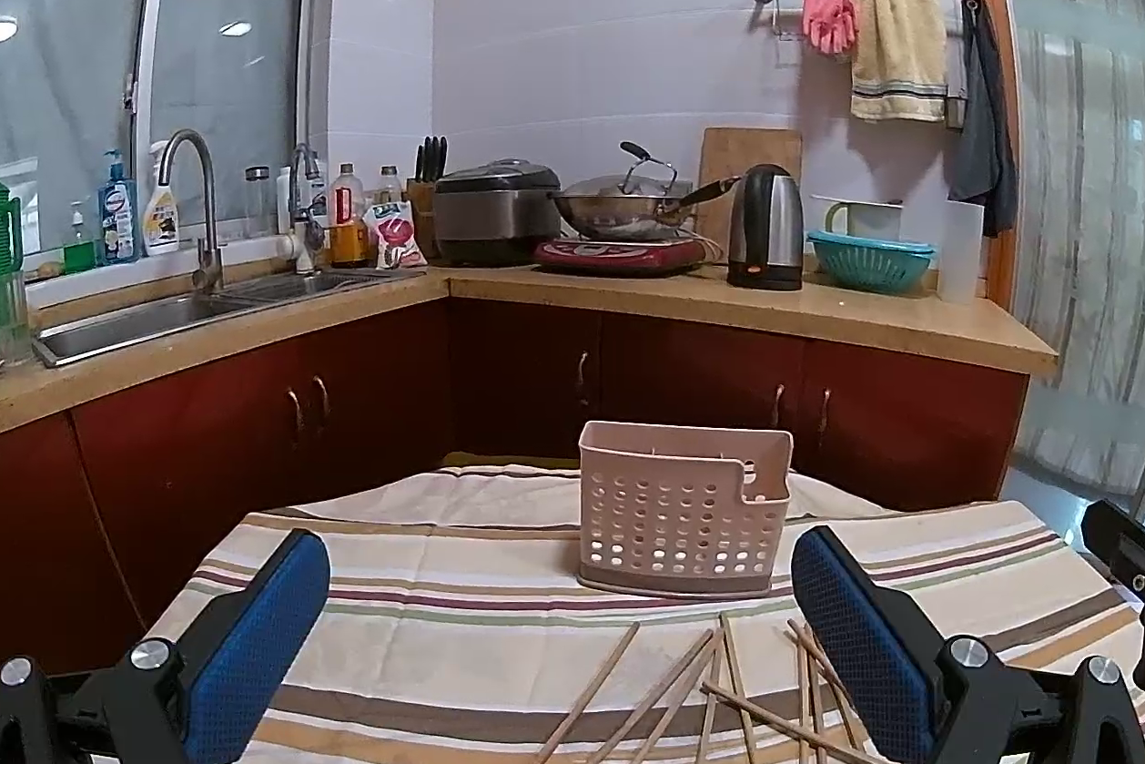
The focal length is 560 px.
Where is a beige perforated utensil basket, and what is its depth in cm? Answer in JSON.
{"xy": [680, 506], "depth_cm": 45.8}
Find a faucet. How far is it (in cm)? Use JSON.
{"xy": [209, 259], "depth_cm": 106.8}
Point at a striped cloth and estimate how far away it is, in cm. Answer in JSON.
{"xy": [458, 634], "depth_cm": 44.3}
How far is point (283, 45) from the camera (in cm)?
138.5
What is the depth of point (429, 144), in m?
1.39
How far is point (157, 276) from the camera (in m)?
1.06
